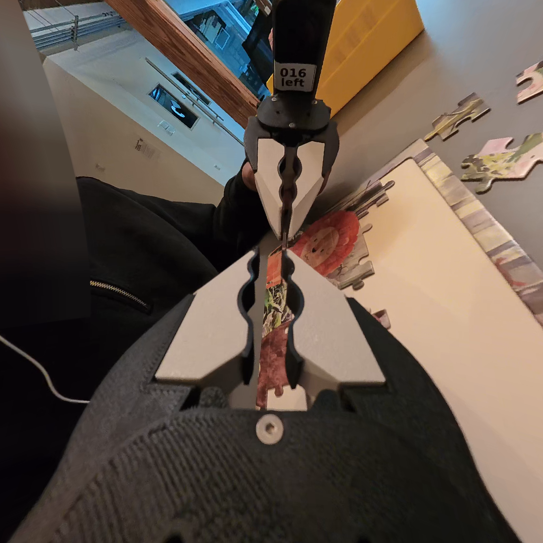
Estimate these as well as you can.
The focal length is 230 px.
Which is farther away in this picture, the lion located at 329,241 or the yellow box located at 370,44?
The yellow box is the more distant one.
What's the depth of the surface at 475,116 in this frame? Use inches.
Estimated at 6.9 inches.
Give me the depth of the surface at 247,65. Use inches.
Roughly 180.7 inches.
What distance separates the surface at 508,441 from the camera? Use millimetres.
Depth: 93 millimetres.
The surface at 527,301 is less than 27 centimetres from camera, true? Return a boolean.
true
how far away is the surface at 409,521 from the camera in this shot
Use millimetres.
The depth is 38 millimetres.
